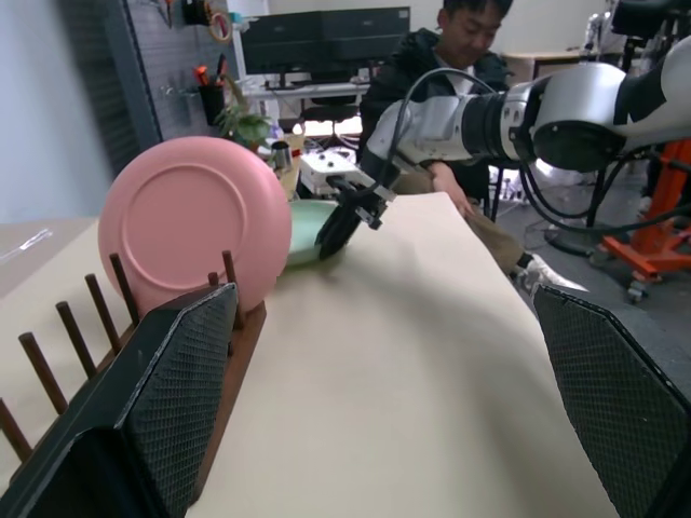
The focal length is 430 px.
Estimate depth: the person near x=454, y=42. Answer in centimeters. Around 96.7 centimeters.
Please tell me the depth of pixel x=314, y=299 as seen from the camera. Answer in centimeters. About 45.8 centimeters.
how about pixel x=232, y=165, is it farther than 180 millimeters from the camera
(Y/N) Y
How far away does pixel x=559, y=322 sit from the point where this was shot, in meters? Pixel x=559, y=322 sits about 0.091 meters away.
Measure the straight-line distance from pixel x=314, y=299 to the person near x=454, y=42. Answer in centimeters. Best guess: 79.7 centimeters.
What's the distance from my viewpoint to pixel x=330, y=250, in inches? It's about 20.1 inches away.
